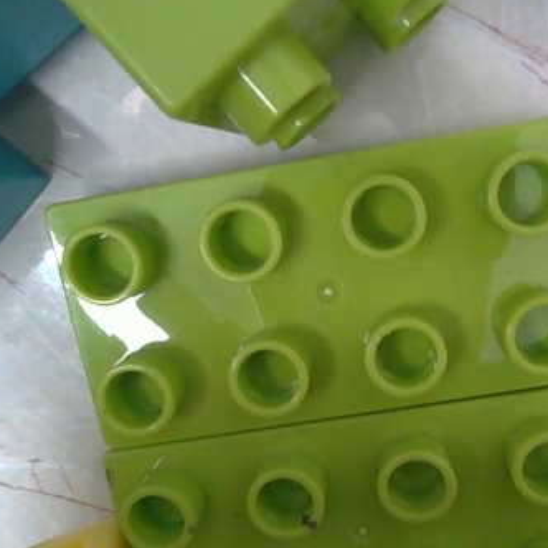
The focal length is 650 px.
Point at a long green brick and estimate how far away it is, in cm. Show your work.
Position in the image: (408, 273)
Edge pixels: (312, 161), (354, 413)
Apparent size = sqrt((354 - 312)**2 + (413 - 161)**2) = 255 px
True size ~ 3.1 cm
Distance = focal length * true size / apparent size = 650 * 3.1 / 255 = 7.9 cm
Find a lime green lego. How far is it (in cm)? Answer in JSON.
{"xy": [438, 517], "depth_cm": 8.3}
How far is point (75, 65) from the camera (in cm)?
8.1
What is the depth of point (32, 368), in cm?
9.0
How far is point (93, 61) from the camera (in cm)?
8.1
